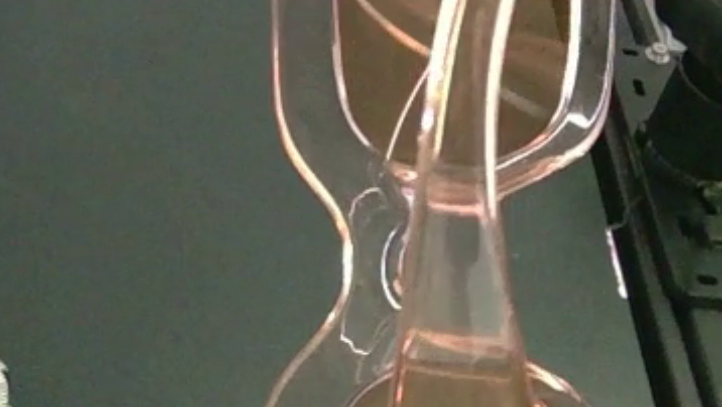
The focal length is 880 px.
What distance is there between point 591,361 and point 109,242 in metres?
0.226

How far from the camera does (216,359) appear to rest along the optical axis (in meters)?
0.376

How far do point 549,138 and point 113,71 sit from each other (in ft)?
1.358

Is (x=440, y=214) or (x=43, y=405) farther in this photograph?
(x=43, y=405)

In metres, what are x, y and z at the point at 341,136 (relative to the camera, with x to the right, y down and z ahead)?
(-0.002, -0.008, 0.107)

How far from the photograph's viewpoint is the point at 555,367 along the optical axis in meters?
0.396

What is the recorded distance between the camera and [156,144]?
454mm

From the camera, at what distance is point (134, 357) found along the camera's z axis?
1.217 feet

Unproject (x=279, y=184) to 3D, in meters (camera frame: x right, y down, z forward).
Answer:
(-0.041, -0.010, 0.446)

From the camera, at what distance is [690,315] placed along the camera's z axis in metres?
0.424

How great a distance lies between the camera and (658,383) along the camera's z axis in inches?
15.94

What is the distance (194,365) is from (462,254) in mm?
309

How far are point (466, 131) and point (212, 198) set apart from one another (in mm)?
365

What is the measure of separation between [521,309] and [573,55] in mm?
316

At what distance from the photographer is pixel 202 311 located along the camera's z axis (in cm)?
39.0

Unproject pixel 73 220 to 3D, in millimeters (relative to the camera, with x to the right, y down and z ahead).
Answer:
(-133, 7, 413)

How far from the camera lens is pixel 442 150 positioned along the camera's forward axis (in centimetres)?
7.9

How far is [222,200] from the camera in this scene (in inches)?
17.11
